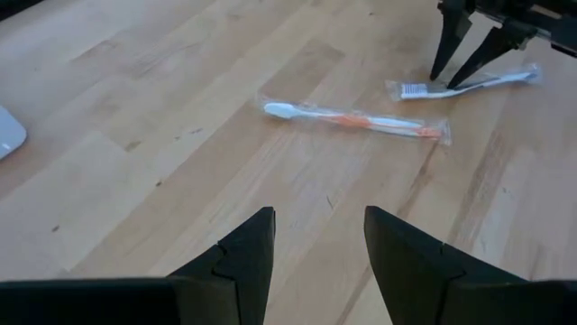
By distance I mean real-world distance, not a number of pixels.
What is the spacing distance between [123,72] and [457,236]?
0.375 m

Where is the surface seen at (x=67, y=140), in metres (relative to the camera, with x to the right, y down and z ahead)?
(-0.212, -0.024, 0.274)

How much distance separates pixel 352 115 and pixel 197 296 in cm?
29.0

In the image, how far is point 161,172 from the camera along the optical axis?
0.265m

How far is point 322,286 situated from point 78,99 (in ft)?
0.983

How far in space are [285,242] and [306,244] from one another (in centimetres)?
1.8

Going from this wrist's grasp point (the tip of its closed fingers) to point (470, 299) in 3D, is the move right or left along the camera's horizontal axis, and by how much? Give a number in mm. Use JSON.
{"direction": "right", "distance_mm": 22}

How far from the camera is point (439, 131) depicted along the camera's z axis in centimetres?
31.1

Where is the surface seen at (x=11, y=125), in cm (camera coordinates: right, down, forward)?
(-24.2, -3.4, 25.0)

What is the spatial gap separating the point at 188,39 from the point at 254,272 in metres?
0.347

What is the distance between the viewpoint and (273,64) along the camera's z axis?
0.339 meters

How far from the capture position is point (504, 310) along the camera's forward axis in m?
0.045

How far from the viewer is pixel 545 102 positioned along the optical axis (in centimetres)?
34.3

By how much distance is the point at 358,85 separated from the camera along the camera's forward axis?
33.3cm

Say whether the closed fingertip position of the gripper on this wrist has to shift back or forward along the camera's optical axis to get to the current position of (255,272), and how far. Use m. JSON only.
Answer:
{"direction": "back", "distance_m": 0.035}

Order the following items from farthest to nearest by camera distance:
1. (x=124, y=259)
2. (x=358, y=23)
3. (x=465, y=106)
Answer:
1. (x=358, y=23)
2. (x=465, y=106)
3. (x=124, y=259)

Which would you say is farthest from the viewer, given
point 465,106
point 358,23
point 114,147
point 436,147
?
point 358,23

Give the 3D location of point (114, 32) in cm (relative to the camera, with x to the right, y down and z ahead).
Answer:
(-21.1, -15.8, 34.5)

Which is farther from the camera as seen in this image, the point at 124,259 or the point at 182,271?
the point at 124,259

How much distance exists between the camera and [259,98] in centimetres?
31.4

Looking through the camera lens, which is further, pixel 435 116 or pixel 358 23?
pixel 358 23

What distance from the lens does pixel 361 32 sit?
0.377 meters

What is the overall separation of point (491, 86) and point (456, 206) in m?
0.178

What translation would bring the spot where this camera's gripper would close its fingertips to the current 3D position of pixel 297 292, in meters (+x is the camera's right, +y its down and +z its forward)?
(-0.005, 0.080, 0.117)

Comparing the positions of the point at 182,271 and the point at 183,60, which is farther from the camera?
the point at 183,60

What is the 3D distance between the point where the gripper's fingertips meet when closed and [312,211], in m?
0.151

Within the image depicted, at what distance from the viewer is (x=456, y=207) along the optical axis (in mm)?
271
